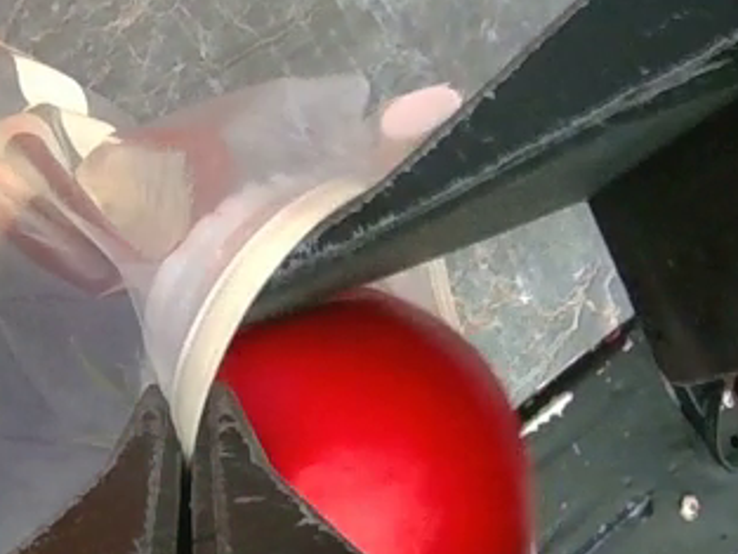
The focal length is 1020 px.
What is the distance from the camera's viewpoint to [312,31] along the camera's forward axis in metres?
0.442

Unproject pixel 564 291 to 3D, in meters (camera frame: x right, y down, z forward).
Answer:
(0.087, 0.006, 0.488)

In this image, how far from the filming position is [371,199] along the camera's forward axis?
0.145 m

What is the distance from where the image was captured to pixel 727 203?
0.166m

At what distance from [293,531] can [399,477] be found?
0.061m

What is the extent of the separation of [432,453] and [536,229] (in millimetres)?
340

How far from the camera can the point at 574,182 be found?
159 millimetres

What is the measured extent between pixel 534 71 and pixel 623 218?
58mm

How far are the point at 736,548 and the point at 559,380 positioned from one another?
12.0 centimetres

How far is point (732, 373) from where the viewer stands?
0.178m

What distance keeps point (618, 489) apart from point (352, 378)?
35.1 cm

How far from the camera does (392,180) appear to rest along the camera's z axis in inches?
5.69

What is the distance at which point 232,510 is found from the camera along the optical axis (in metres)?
0.097

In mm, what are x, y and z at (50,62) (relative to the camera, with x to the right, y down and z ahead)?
(-123, -83, 379)

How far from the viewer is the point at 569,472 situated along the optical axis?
0.470m

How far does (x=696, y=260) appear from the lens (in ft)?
0.577

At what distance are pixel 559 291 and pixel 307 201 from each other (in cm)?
34.7

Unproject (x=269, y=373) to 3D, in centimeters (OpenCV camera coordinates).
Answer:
(-1.6, 1.5, 15.7)
